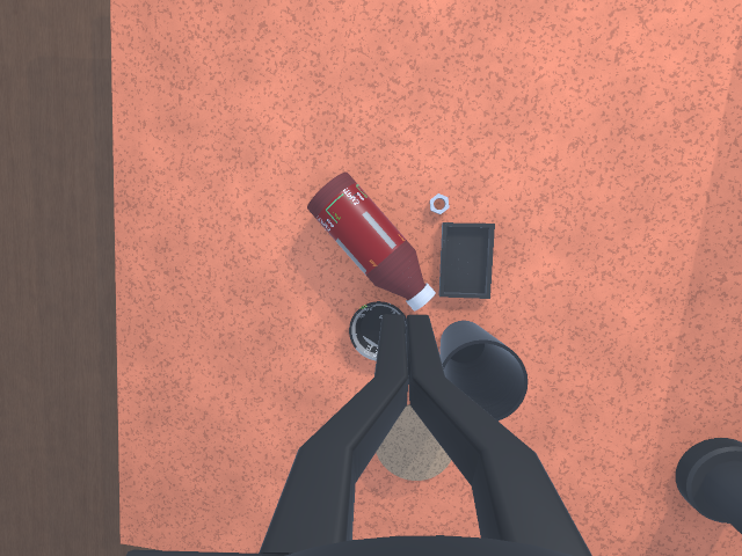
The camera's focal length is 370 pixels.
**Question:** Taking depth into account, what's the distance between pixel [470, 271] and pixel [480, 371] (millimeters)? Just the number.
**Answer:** 108

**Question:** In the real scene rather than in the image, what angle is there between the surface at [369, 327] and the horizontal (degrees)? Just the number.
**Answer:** 0

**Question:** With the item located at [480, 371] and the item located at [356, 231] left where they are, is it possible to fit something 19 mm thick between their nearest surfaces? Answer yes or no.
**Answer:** yes

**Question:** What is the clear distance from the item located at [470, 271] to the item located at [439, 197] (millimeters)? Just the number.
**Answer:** 9

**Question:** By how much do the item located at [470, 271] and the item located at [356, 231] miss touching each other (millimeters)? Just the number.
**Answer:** 11

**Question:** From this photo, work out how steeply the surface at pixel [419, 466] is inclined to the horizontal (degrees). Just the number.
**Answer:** 0

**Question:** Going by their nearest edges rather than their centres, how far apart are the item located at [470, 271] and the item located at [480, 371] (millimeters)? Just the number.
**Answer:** 27

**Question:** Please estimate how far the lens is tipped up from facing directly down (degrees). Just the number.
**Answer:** 10

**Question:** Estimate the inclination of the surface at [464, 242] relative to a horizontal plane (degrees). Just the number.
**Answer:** 0

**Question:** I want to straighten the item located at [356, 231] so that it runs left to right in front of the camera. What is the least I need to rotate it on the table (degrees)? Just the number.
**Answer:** 48

